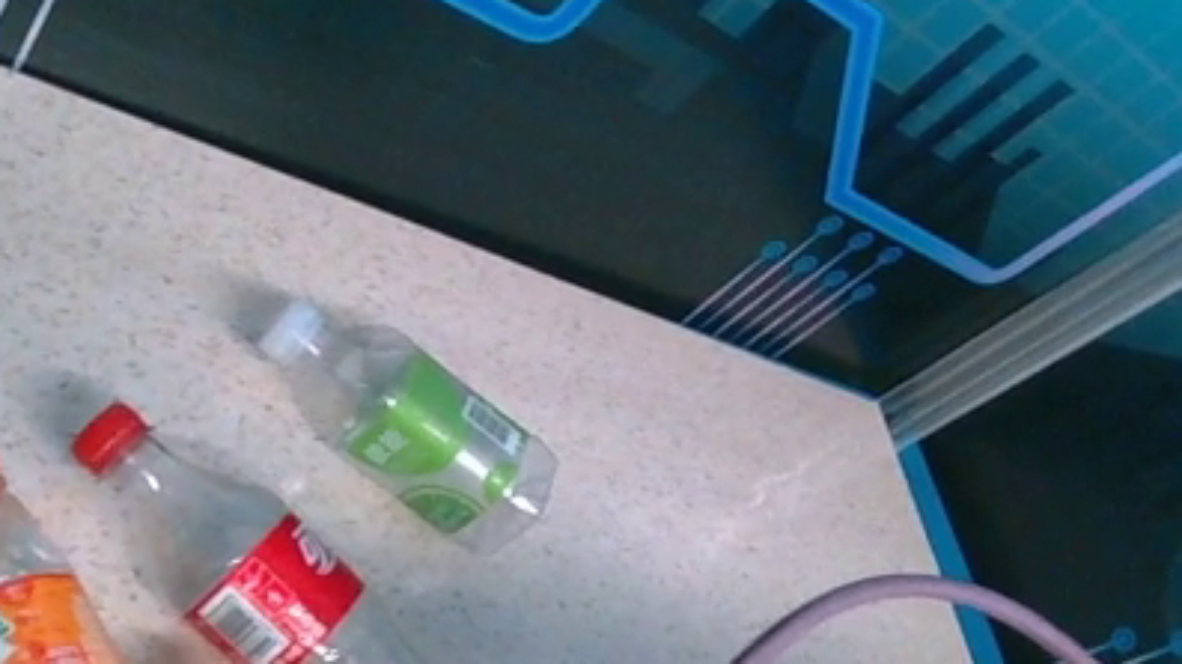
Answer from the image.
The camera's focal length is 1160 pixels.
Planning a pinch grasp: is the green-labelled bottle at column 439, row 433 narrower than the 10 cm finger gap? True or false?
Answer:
true
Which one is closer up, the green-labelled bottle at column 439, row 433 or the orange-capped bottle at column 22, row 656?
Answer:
orange-capped bottle
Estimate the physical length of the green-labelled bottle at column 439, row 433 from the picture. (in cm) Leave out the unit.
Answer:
16.0
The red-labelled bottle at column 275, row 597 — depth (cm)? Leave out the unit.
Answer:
45.5
